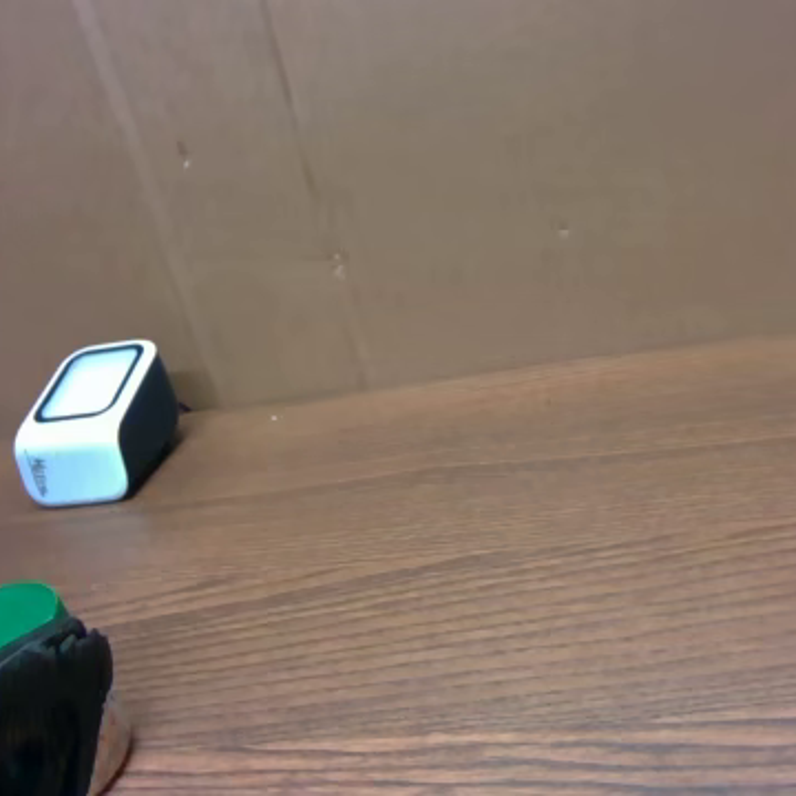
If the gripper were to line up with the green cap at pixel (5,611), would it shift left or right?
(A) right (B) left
(B) left
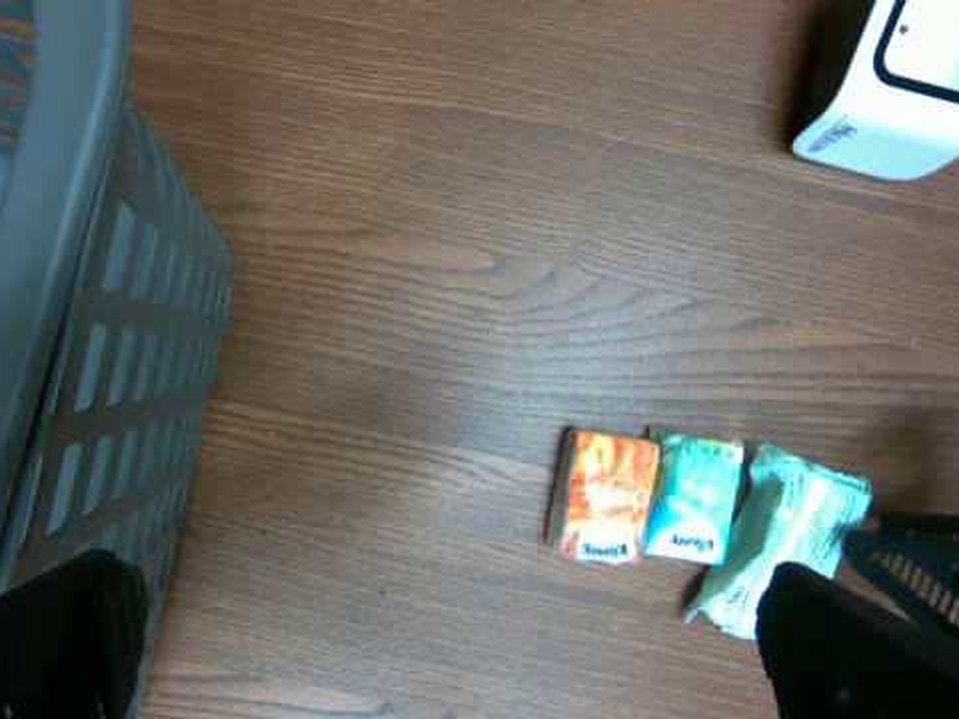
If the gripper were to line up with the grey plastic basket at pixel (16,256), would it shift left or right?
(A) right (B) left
(B) left
